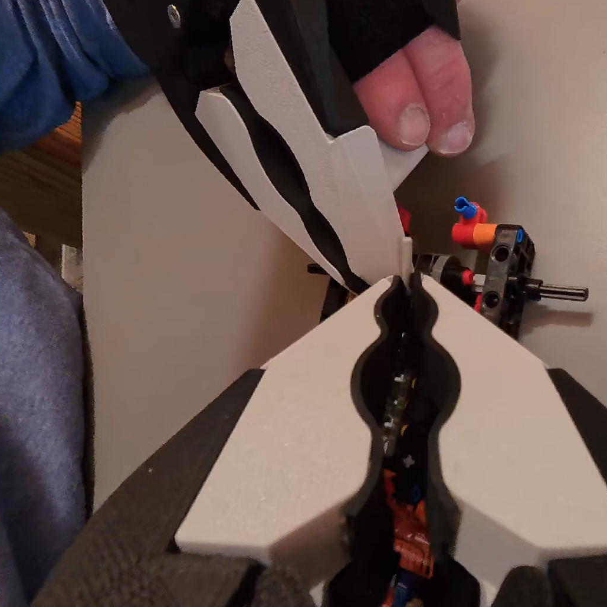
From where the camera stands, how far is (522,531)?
5.9cm

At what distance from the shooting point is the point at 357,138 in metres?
0.135

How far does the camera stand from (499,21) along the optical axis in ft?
0.655

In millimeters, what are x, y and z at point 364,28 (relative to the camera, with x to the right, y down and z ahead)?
(19, -75, 133)

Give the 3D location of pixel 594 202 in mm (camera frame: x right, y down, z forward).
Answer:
(106, -37, 154)

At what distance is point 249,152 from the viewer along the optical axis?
169mm

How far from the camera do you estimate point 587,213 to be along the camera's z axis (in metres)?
0.154

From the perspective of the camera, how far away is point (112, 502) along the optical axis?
0.075m

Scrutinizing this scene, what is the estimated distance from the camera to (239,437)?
0.271ft

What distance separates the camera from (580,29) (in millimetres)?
173

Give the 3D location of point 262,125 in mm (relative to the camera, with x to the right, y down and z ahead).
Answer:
(-10, -58, 164)

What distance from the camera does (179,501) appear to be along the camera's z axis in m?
0.073
